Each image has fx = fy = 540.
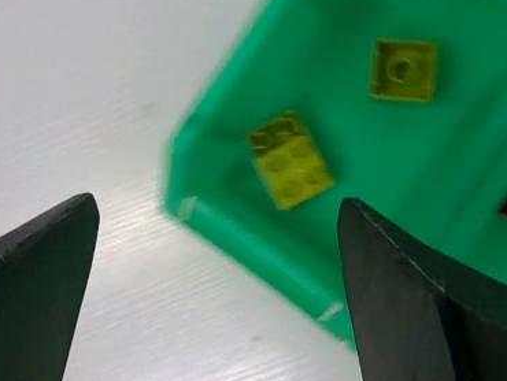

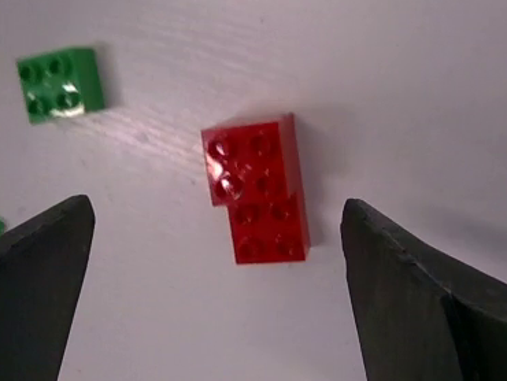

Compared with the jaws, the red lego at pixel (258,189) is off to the right.
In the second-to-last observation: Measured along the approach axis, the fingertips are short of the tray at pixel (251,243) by 5.2 cm.
